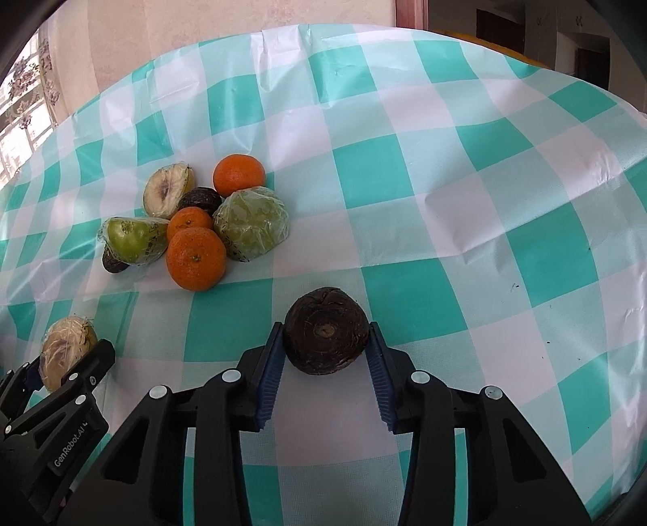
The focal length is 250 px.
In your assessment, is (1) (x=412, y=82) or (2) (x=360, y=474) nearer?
(2) (x=360, y=474)

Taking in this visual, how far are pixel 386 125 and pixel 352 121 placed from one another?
1.24 inches

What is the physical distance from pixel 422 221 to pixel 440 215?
0.016 m

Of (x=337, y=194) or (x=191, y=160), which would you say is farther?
(x=191, y=160)

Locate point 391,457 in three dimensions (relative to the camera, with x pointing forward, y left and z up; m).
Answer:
(0.090, -0.031, -0.089)

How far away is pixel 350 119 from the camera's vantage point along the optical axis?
0.648 feet

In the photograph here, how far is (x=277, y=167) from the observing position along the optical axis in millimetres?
215

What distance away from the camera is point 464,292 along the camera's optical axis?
14.5 centimetres

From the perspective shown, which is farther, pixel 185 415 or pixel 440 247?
pixel 440 247

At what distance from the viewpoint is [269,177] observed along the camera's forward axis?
0.709 ft

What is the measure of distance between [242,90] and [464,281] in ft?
0.857

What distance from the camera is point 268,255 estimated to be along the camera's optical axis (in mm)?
174

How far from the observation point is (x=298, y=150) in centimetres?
21.0

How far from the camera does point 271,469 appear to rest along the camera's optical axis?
88 millimetres

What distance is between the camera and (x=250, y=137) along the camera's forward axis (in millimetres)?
212

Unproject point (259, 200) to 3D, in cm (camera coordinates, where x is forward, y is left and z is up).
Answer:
(16.6, 4.6, 4.7)

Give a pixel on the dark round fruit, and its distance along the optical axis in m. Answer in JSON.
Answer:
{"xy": [326, 330], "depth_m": 0.111}

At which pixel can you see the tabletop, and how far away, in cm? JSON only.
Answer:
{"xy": [445, 211], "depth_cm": 17.4}
